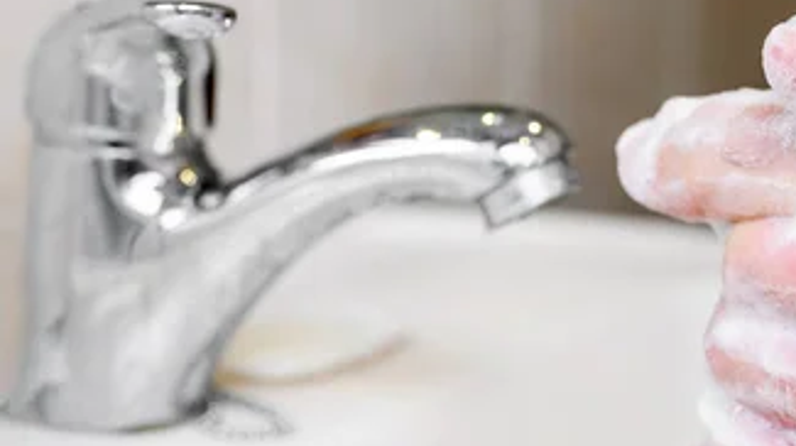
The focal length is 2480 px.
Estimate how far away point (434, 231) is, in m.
1.044
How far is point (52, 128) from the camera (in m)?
0.736
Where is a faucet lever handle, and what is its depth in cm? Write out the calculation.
Location: (128, 74)
Edges: (28, 106), (233, 23)
Size in the image = sqrt((233 - 28)^2 + (106 - 23)^2) = 221 px
Real size ≈ 6.5 cm
Depth = focal length * real size / size in the image = 2480 * 6.5 / 221 = 72.9 cm
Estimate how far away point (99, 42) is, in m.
0.717
